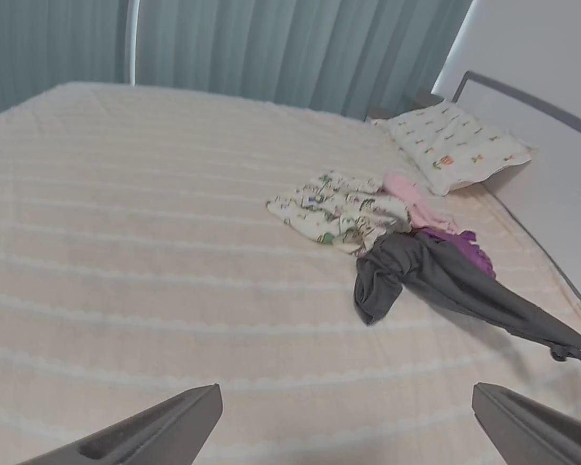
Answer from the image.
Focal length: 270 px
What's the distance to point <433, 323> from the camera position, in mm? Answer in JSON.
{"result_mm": 410}
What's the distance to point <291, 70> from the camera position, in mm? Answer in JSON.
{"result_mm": 1471}
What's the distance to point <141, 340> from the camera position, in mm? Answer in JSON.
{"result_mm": 318}
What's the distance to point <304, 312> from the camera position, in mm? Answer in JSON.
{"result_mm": 396}
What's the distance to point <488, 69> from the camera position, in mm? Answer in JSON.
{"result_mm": 1015}
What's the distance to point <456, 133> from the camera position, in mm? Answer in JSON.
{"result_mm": 970}
